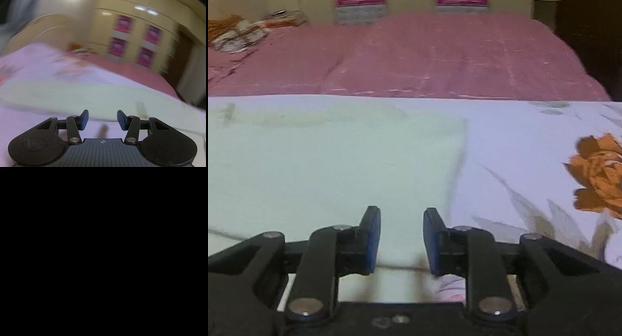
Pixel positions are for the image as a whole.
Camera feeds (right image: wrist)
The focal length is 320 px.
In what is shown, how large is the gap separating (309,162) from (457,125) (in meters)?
0.141

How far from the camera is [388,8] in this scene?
2221 mm

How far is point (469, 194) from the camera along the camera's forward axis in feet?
0.775

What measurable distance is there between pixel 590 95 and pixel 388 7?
1799 mm

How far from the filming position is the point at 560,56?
119.4 cm

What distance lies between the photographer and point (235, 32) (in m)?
1.520

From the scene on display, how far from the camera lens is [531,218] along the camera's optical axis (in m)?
0.222

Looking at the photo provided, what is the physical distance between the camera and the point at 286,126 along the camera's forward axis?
31.3cm

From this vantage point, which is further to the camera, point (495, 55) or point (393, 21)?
point (393, 21)

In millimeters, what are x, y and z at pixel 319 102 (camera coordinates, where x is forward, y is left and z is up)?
(349, 108, 74)

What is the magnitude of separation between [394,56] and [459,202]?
108.1 centimetres

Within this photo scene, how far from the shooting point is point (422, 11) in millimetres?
2231

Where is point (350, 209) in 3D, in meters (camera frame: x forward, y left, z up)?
(0.217, 0.044, -0.029)

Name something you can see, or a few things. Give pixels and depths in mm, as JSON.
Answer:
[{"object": "floral sheet", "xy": [540, 148], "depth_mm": 282}, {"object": "pale green garment", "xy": [272, 161], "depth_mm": 271}, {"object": "pink cover", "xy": [410, 53], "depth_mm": 1222}]

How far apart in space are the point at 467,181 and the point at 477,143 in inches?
1.99

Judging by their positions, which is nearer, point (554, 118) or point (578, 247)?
point (578, 247)

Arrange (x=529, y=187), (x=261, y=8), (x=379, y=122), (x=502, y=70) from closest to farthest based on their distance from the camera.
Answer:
(x=529, y=187)
(x=379, y=122)
(x=502, y=70)
(x=261, y=8)

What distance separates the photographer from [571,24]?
2.656 metres
